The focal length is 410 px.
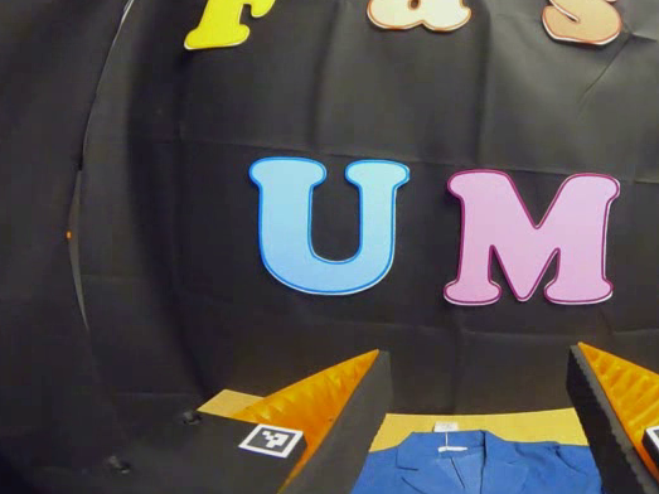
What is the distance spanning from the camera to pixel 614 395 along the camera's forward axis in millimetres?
89

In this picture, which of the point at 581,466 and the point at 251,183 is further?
the point at 251,183

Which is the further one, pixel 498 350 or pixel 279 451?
pixel 498 350

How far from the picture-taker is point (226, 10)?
0.841 meters

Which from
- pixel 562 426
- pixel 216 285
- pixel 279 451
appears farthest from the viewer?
pixel 216 285

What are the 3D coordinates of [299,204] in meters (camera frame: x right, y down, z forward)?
(-0.064, -0.096, 0.836)

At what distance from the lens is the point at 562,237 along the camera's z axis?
0.687 metres

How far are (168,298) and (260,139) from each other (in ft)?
1.685

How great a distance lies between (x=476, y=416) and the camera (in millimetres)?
822

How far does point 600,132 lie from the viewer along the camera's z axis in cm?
62.4

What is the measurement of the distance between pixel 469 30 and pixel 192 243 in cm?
82.7

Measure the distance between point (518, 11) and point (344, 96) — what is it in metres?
0.426

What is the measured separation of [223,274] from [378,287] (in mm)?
368

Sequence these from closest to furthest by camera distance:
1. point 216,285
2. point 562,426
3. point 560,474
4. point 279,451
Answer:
point 279,451
point 560,474
point 562,426
point 216,285

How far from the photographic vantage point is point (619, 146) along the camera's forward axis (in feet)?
2.019

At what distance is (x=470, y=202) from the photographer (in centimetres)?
73.2

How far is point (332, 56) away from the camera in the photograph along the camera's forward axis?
772 millimetres

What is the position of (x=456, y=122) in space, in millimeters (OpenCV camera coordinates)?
(239, -273, 715)

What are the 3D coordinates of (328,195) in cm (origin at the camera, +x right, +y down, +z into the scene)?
(-0.4, -11.6, 81.9)

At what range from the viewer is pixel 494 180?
27.93 inches

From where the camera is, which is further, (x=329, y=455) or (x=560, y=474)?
(x=560, y=474)

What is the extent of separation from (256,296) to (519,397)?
63.7 centimetres

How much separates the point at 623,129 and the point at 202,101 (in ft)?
3.119
